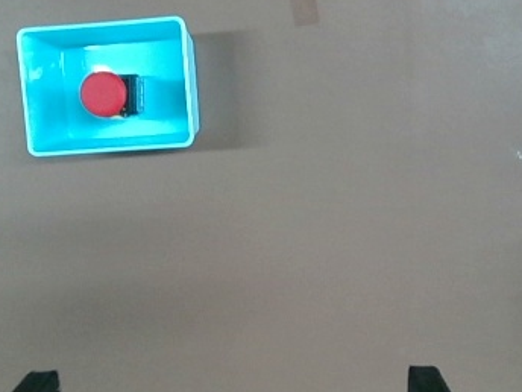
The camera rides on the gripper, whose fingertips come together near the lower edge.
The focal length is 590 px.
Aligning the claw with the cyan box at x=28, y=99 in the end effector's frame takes 20.2 cm to the left and 8.4 cm up.
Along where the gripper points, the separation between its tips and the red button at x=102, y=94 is 32.8 cm.
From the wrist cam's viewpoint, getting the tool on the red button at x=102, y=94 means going up.
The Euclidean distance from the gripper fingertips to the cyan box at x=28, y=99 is 41.1 cm.
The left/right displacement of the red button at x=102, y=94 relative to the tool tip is 13.2 cm to the left.
